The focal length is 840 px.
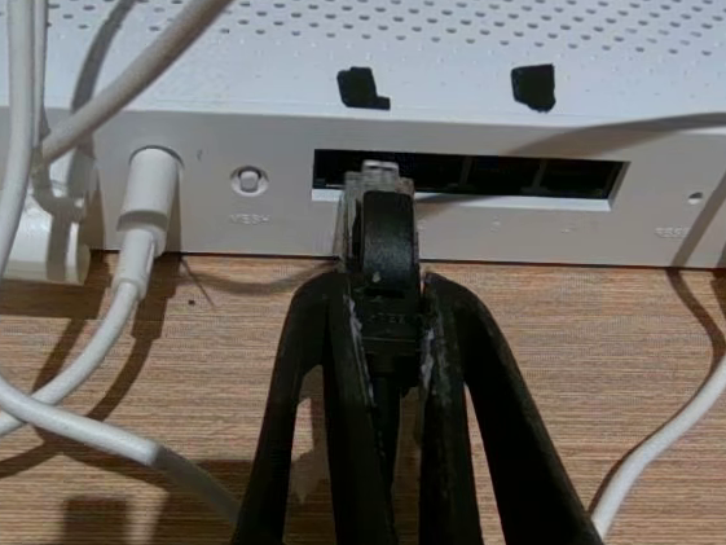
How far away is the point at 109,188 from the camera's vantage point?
165 millimetres

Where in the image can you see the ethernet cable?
[382,249]

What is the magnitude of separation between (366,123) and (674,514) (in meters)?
0.089

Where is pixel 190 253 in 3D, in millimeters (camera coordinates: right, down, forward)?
(-38, -4, 182)

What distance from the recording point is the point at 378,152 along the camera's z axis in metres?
0.165

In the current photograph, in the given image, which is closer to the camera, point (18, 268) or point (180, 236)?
point (18, 268)

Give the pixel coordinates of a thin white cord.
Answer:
(3,249)

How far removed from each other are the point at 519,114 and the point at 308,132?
0.039 meters

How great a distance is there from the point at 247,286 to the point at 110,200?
1.30 inches

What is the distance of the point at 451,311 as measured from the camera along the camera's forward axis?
12.1cm

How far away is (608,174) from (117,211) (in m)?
0.100

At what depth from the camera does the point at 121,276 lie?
13.9 centimetres

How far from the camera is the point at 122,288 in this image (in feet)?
0.451

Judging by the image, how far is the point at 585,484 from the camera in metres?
0.151

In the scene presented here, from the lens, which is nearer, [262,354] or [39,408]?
[39,408]

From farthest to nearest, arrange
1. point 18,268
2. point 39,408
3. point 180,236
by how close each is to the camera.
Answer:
point 180,236, point 18,268, point 39,408

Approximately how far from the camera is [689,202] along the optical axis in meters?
0.176

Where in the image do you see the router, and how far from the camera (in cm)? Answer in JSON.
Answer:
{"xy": [416, 1], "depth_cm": 18.3}

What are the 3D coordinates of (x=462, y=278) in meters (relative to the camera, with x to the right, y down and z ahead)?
(0.021, 0.002, 0.184)

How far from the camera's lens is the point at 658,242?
0.184 m
